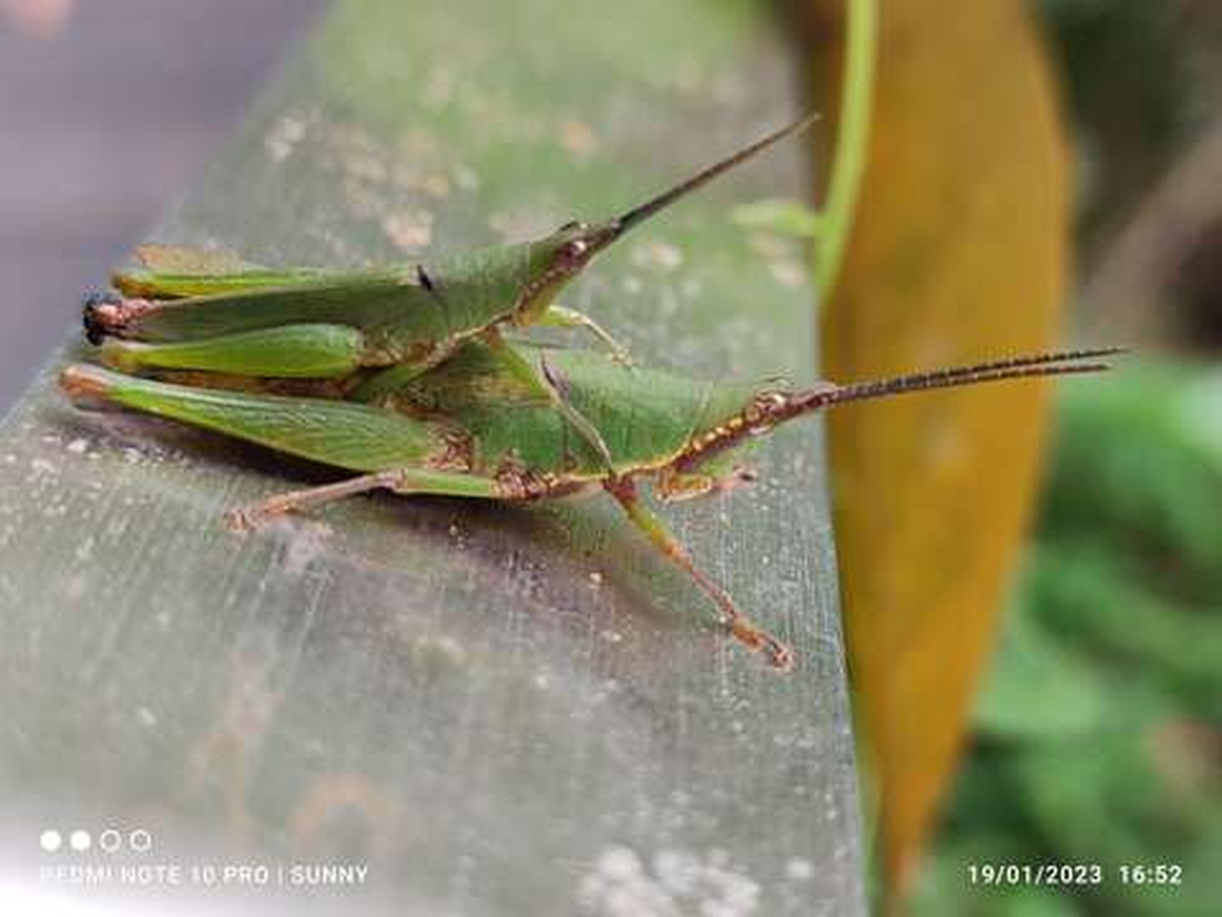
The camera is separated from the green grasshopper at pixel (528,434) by 10 centimetres.
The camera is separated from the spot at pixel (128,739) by 7 centimetres.
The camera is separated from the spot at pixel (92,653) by 8 centimetres.
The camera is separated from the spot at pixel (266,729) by 8 centimetres.
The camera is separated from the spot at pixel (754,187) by 12 centimetres.
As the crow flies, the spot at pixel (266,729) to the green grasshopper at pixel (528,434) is 3 centimetres.
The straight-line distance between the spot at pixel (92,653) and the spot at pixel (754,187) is 5 centimetres.
